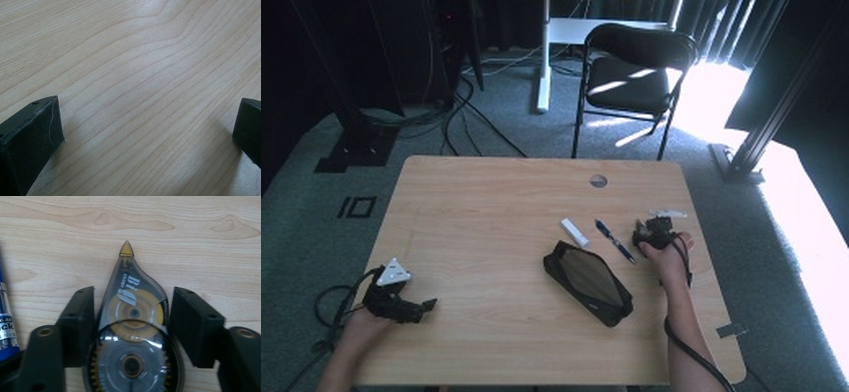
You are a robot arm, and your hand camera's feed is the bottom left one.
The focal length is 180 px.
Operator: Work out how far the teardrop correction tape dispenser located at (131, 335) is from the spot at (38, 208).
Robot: As the crow flies, the teardrop correction tape dispenser located at (131, 335) to the spot at (38, 208) is 13.9cm.
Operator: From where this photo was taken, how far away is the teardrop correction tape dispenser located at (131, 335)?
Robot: The distance between the lens and the teardrop correction tape dispenser located at (131, 335) is 7.9cm.
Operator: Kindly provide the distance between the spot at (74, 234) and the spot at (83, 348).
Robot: In the real scene, the spot at (74, 234) and the spot at (83, 348) are separated by 9.8cm, point to point.
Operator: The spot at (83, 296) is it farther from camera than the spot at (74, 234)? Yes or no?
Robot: no
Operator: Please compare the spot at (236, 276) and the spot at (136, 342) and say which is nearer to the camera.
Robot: Looking at the spot at (236, 276) and the spot at (136, 342), what sits nearer the lens is the spot at (136, 342).
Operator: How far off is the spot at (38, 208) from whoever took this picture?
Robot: The range from the camera to the spot at (38, 208) is 14.6cm.
